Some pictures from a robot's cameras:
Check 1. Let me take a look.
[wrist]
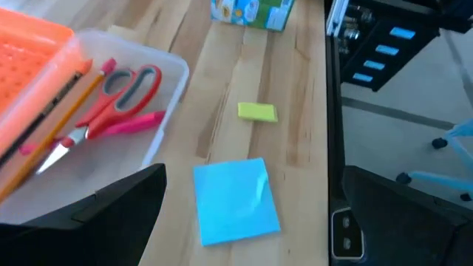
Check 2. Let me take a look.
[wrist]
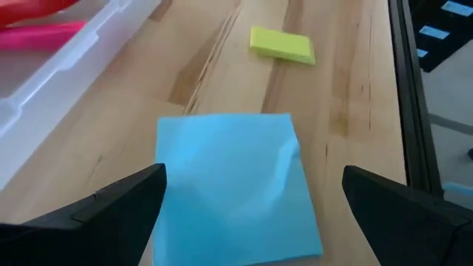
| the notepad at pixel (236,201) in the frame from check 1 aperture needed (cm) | 8 |
